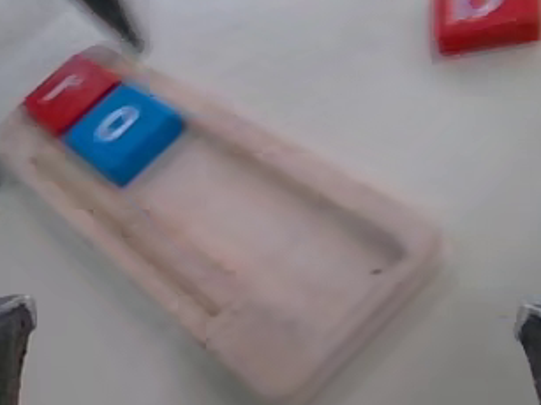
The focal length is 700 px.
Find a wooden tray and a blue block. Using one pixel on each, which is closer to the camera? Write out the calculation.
Wooden tray: at (279, 257), depth ≈ 18.5 cm
Blue block: at (129, 127), depth ≈ 22.9 cm
Compare the depths: 18.5 < 22.9
Closer to the camera: wooden tray
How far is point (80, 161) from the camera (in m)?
0.23
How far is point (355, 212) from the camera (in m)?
0.18
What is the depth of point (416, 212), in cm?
17.6
